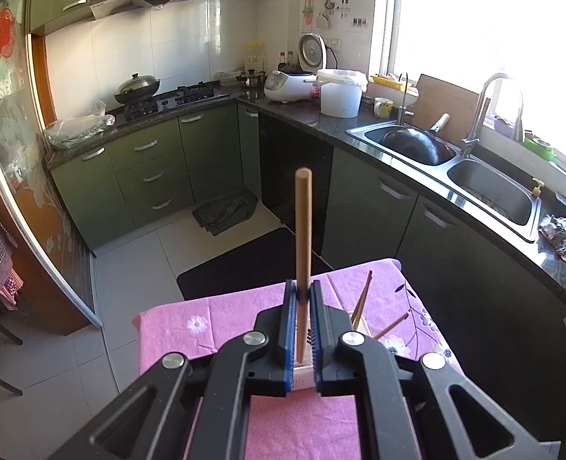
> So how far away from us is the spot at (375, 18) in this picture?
1.01 m
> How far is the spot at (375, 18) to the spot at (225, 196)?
1.63 m
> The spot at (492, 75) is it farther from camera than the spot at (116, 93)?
nope
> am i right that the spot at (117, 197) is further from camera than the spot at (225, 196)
nope
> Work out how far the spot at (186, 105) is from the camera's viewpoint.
1.38 m
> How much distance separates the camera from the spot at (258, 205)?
1.94 m
